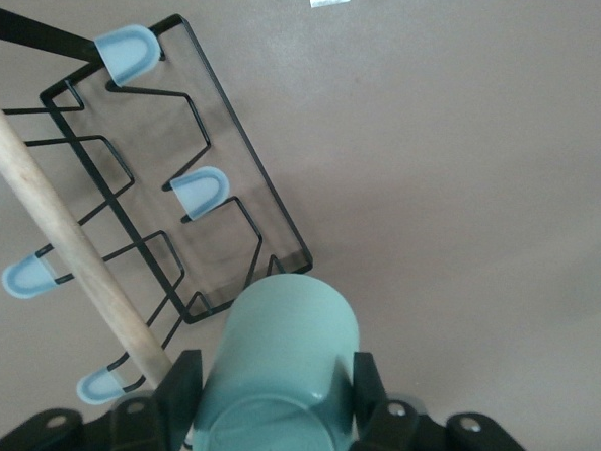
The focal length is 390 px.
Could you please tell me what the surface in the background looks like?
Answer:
It is a plain, smooth grey-beige surface with soft shadows on it.
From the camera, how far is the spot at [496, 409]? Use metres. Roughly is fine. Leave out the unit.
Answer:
0.39
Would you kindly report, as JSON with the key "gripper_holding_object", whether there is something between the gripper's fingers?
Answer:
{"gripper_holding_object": true}
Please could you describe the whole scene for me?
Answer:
A black wire rack with light blue tips and a pale wooden bar stands on the left against a plain grey-beige surface. At the bottom, a pale mint cup sits between the two black fingers of a gripper.
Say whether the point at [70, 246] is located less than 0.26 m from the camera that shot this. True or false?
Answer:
true
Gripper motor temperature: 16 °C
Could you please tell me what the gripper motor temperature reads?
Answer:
The gripper motor temperature reads 16 °C.
